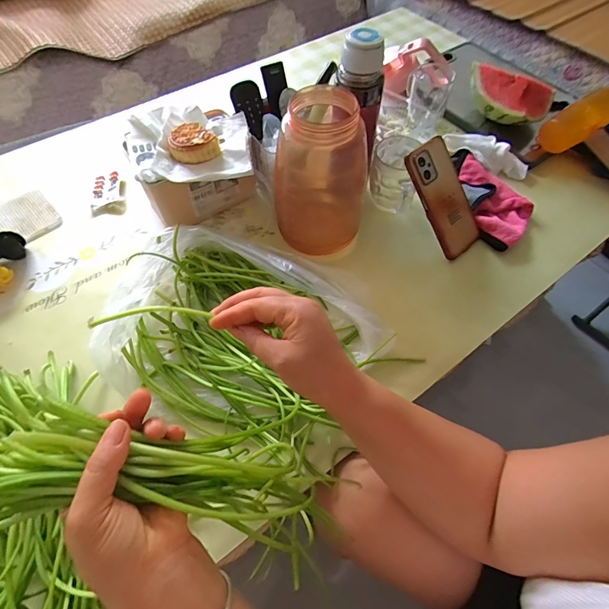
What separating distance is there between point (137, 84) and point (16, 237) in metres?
0.77

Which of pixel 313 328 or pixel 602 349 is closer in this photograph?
pixel 313 328

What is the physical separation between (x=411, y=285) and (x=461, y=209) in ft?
0.44

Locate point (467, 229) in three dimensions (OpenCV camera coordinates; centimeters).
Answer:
(24.0, -11.0, 53.1)

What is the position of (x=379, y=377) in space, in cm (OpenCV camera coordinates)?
(9.1, 8.8, 43.7)

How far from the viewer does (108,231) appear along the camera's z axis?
570 mm

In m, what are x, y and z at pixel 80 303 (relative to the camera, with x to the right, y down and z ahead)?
(-0.310, -0.001, 0.499)

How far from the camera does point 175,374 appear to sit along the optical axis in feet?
1.43

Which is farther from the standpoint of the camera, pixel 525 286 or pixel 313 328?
pixel 525 286

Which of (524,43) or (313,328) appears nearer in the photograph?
(313,328)

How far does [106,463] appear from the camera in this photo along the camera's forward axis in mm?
237

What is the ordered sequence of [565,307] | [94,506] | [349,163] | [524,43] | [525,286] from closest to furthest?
[94,506]
[349,163]
[525,286]
[524,43]
[565,307]

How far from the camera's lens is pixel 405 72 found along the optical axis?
0.70 m

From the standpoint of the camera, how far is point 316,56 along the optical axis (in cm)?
83.0

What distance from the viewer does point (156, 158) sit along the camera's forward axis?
467mm

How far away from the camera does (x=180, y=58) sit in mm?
1105

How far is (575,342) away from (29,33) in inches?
67.52

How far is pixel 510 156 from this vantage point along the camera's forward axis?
61.2 cm

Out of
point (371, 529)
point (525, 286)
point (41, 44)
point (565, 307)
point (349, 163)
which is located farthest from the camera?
point (565, 307)

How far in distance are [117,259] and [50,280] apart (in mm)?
94

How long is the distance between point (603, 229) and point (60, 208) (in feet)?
2.98

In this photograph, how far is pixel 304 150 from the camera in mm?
422

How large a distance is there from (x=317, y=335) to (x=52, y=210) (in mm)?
543
